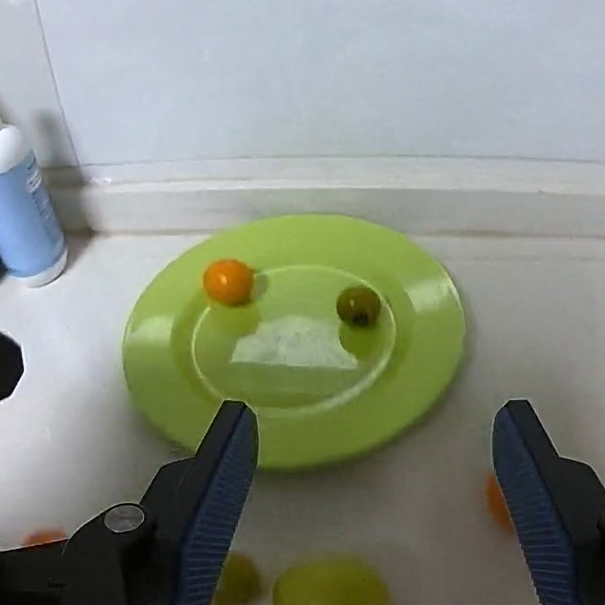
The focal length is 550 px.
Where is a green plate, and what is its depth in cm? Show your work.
Position in the image: (329, 389)
Edges: (125, 375), (461, 308)
Apparent size = √((461 - 125)² + (375 - 308)²) = 343 px
Physical size ≈ 21.8 cm
Distance from the camera = focal length × physical size / apparent size = 550 × 21.8 / 343 = 35.0 cm
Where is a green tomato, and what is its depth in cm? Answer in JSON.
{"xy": [334, 603], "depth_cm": 18.8}
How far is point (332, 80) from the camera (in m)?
0.385
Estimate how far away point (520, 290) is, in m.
0.394
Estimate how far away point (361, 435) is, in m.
0.284
